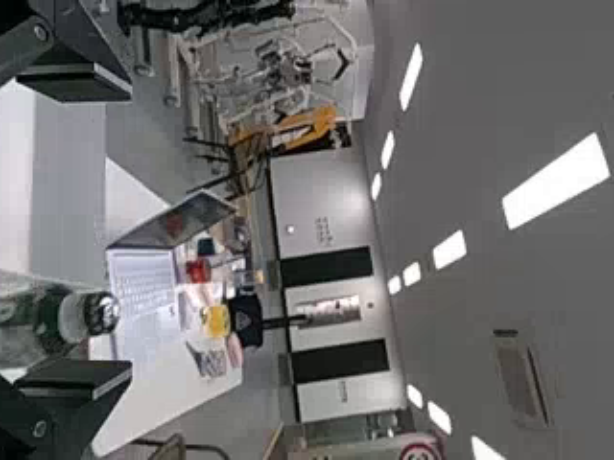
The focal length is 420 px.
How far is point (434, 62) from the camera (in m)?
4.260
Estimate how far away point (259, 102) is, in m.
4.515
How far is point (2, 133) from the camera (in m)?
0.445
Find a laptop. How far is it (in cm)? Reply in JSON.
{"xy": [139, 253], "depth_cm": 98.2}
